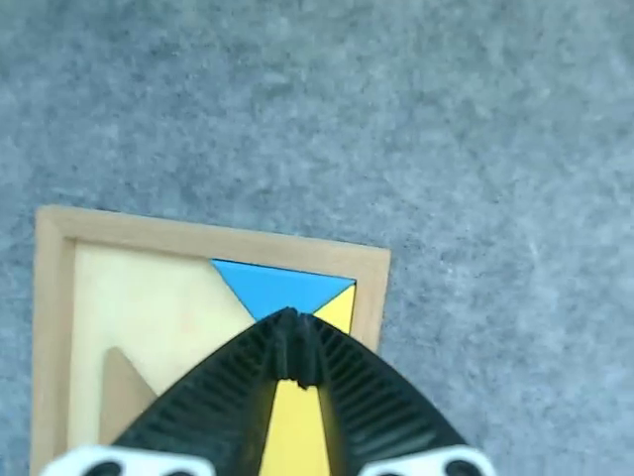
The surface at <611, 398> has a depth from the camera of 15 centimetres.
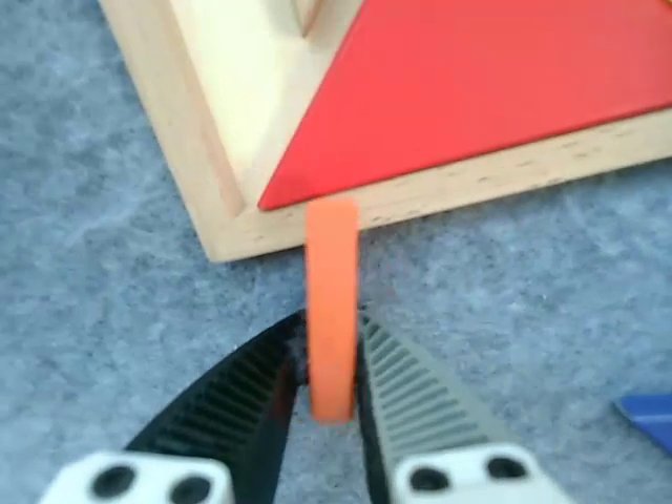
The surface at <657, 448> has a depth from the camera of 13 centimetres.
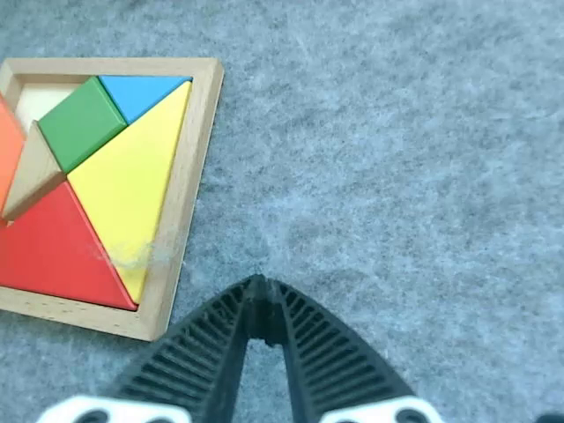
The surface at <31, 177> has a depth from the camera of 18 centimetres.
